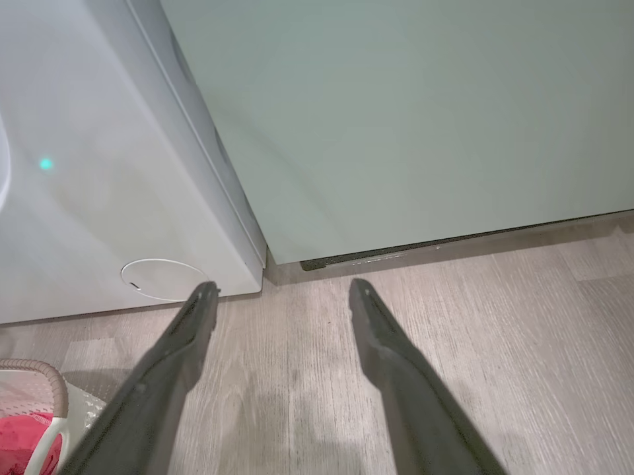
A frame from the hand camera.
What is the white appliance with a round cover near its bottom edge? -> A washing machine
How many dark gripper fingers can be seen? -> Two gripper fingers can be seen.
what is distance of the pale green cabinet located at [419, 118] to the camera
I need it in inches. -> about 9.8 in
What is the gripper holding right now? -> The gripper isn't holding anything.
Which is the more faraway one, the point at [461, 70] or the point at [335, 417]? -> the point at [335, 417]
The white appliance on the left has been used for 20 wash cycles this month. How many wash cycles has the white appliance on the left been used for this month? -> It has been used for 20 wash cycles this month.
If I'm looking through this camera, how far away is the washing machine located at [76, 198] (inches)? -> about 10.6 in
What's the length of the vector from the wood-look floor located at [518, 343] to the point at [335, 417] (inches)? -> about 9.0 in
